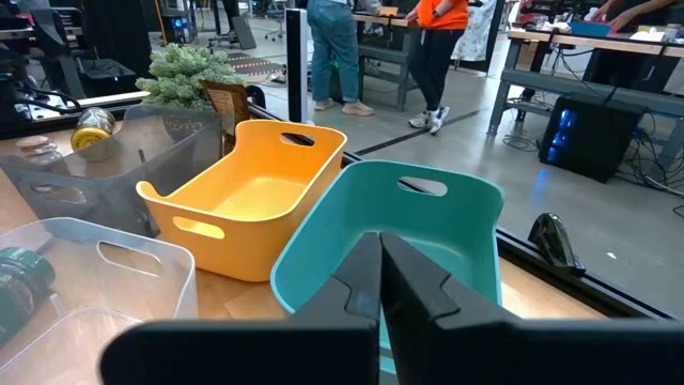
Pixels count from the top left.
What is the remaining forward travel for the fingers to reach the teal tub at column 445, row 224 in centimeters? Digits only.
23.0

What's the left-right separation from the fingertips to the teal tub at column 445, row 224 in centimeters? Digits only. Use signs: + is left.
-9.5

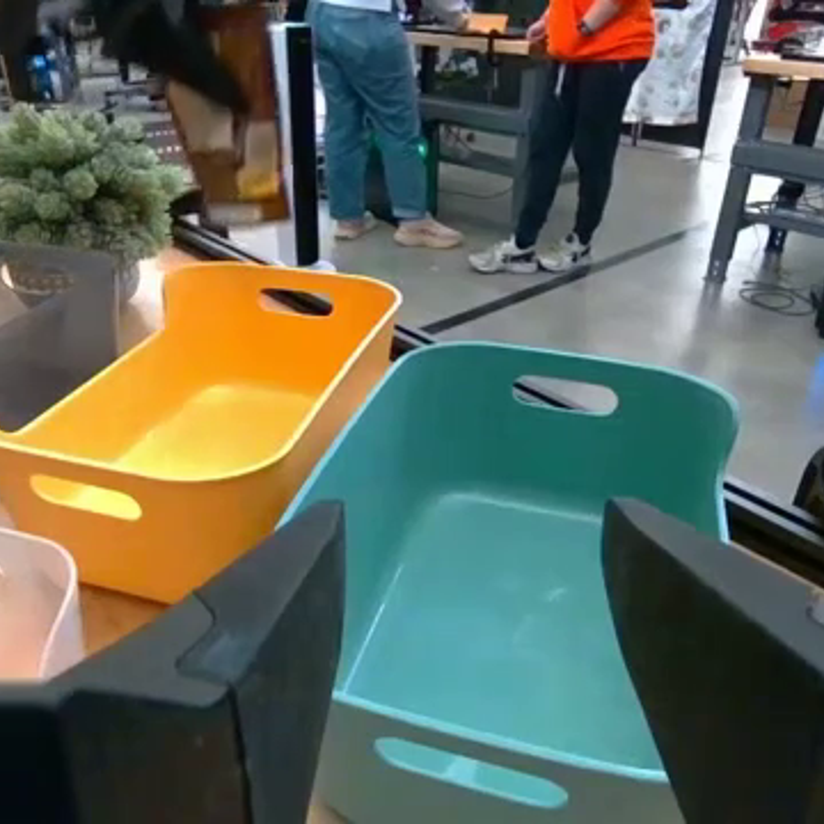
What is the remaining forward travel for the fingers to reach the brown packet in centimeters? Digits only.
35.4

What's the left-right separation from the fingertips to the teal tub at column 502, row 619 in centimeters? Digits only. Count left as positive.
-3.0

